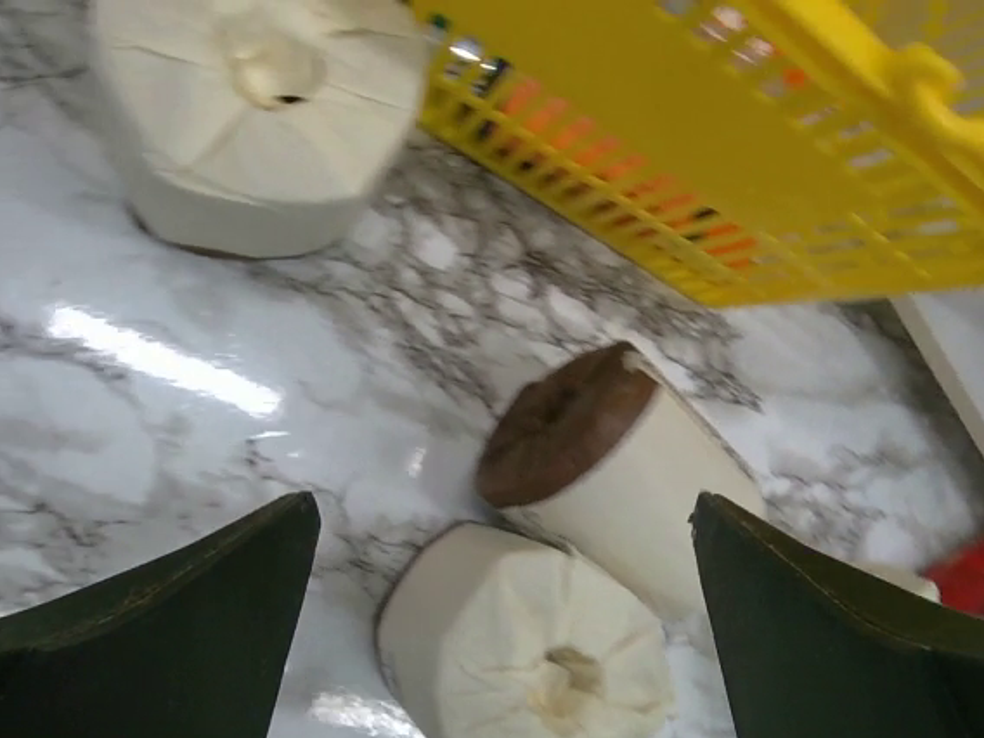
Relative to the hand, does the yellow basket at pixel <766, 151> fall on the left or right? Tell me briefly.
Right for the yellow basket at pixel <766, 151>.
Tell me the sideways offset of the roll at pixel <520, 657> relative to the end effector. Tell me briefly.
It comes to 0.002 m right.
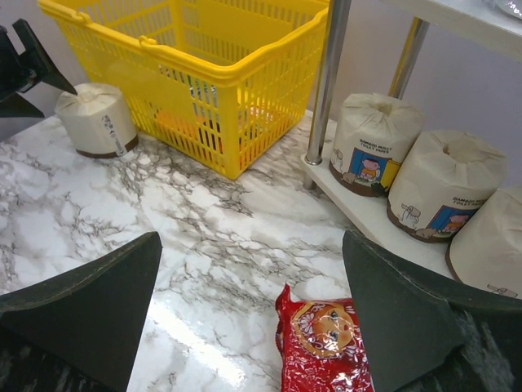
Relative to the hand, does the cream paper-wrapped cylindrical roll at pixel <452, 171> fall on the left or right? Tell me briefly.
Right for the cream paper-wrapped cylindrical roll at pixel <452, 171>.
Tell me the sideways offset of the red snack bag at pixel <318, 336> relative to the end effector. Tell me briefly.
It comes to 0.068 m right.
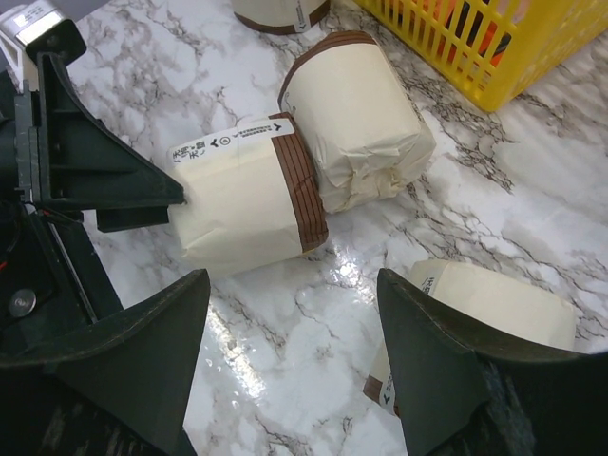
Relative to the hand, does the yellow basket at pixel <516, 40> fall on the left or right? Tell me briefly.
Right for the yellow basket at pixel <516, 40>.
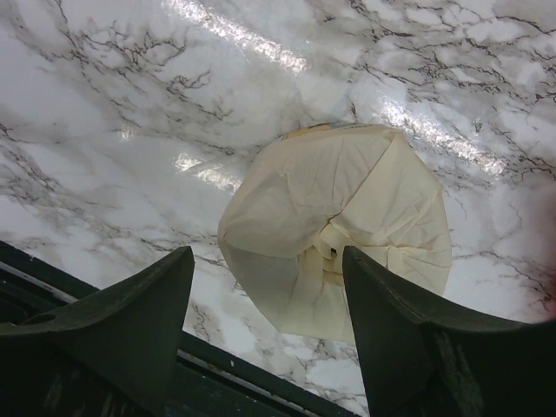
Relative to the hand, does the cream paper-wrapped cylindrical roll at pixel <327, 188> fall on the left or right? Tell me briefly.
Right for the cream paper-wrapped cylindrical roll at pixel <327, 188>.
